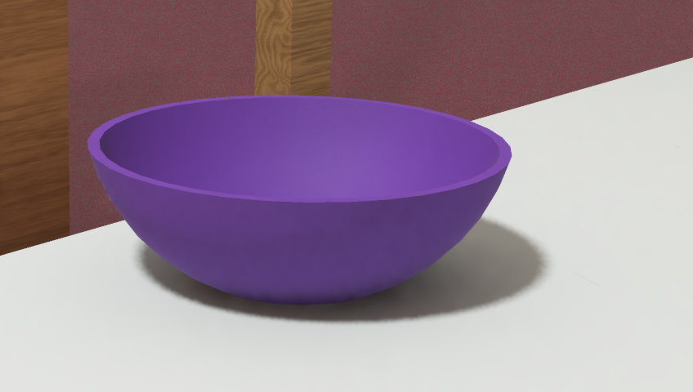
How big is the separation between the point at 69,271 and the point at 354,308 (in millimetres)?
77

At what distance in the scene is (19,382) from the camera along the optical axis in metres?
0.438

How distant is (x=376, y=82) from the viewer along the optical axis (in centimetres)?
413.1

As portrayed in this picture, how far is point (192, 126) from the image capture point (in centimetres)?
54.5

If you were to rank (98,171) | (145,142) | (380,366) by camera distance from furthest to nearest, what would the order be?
(145,142) > (98,171) > (380,366)

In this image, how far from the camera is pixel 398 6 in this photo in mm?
4969

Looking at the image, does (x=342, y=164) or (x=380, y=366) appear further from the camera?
(x=342, y=164)

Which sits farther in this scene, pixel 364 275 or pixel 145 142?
pixel 145 142

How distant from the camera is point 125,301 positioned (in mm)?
492

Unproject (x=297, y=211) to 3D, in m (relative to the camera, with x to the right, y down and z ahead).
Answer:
(-0.011, 0.004, 0.457)

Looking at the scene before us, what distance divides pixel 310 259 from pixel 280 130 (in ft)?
0.311

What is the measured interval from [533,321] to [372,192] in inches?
3.04

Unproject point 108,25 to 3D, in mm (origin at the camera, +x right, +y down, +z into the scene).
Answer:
(-556, -397, 4629)

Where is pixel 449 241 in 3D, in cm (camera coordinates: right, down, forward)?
(2.5, 1.1, 48.6)

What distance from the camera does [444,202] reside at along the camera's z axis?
0.470 m

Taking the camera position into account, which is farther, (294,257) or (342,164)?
(342,164)

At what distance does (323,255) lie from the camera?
1.528ft

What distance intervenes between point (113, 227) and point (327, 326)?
0.097 metres

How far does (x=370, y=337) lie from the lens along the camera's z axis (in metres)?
0.472

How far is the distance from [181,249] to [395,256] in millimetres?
51

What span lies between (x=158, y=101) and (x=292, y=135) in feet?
11.087

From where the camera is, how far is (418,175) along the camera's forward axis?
540 millimetres

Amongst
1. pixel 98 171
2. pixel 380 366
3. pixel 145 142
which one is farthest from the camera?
pixel 145 142
